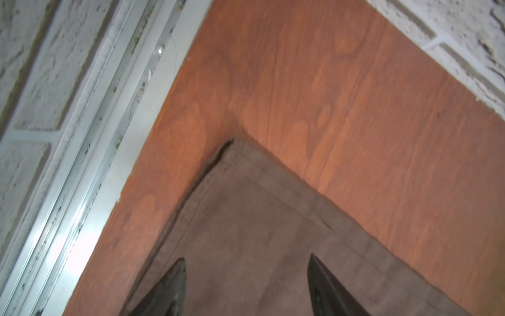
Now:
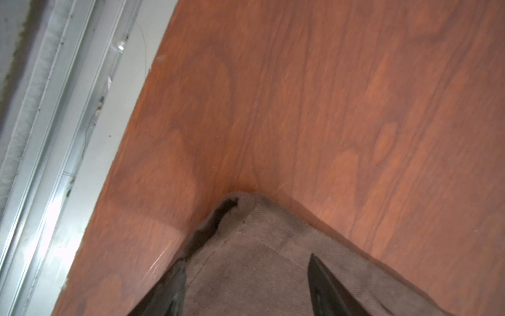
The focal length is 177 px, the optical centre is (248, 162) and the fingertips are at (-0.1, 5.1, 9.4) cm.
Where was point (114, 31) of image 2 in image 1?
[157, 41]
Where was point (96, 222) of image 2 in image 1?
[142, 158]
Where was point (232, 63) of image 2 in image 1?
[231, 64]
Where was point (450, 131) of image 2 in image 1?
[364, 113]
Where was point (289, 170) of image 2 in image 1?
[264, 131]
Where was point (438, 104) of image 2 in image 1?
[355, 95]
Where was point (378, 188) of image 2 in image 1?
[320, 146]
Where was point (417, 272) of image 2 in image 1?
[348, 204]
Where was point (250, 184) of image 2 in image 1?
[240, 138]
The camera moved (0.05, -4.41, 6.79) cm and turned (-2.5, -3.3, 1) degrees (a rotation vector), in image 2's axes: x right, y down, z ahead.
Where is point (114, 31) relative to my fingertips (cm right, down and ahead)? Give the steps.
Same point in image 1: (157, 41)
Lens distortion: small
With the camera's turn undone = (157, 41) rotated by (2.5, 3.3, -1) degrees = (165, 35)
Shift in x = 165 - 114 = 51 px
Pixels from centre = 165 - 248 = -83 px
Depth = (focal length × move right - pixels from centre × move ahead) / shift = (177 × 0.05 - (-83) × 6.79) / 51 = (8.85 - (-563.57)) / 51 = 572.42 / 51 = 11.2 cm
Right of the camera ≈ -8.5 cm
Down from the camera ≈ -7.8 cm
Offset = (right, down, depth) - fingertips = (-8.5, -7.8, 11.2) - (-0.1, 5.1, 9.4) = (-8.4, -12.9, 1.8) cm
Between the fingers? no
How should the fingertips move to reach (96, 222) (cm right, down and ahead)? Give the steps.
Same point in image 1: (142, 158)
Lens distortion: small
With the camera's turn undone = (142, 158) rotated by (2.5, 3.3, -1) degrees = (155, 152)
Shift in y = 152 - 222 = -70 px
Pixels from centre = 152 - 162 = -10 px
Depth = (focal length × move down - pixels from centre × move ahead) / shift = (177 × (-4.41) - (-10) × 6.79) / (-70) = (-780.57 - (-67.9)) / (-70) = -712.67 / (-70) = 10.2 cm
Right of the camera ≈ -8.7 cm
Down from the camera ≈ 3.2 cm
Offset = (right, down, depth) - fingertips = (-8.7, 3.2, 10.2) - (-0.1, 5.1, 9.4) = (-8.6, -1.9, 0.8) cm
Between the fingers? no
